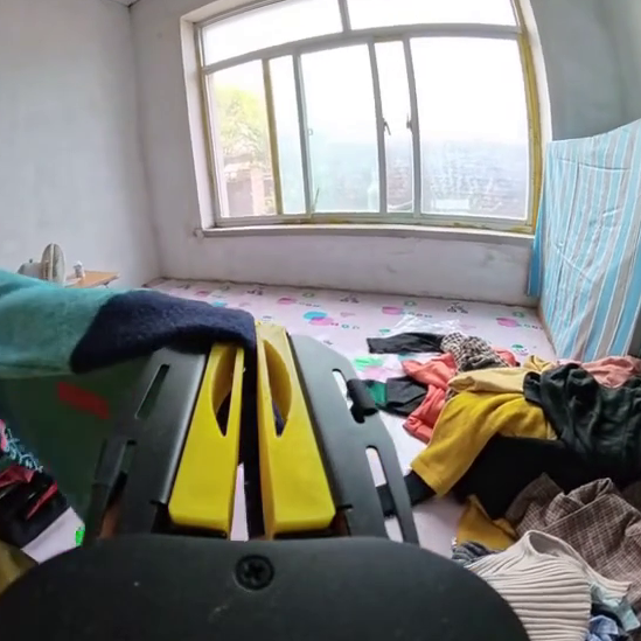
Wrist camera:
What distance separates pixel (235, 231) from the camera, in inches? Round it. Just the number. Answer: 97
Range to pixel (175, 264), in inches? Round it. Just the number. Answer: 109
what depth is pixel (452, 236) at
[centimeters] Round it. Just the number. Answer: 210
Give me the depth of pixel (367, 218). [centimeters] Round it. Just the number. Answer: 240
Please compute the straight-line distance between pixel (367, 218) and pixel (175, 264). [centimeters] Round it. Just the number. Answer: 176
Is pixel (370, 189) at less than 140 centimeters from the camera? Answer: no
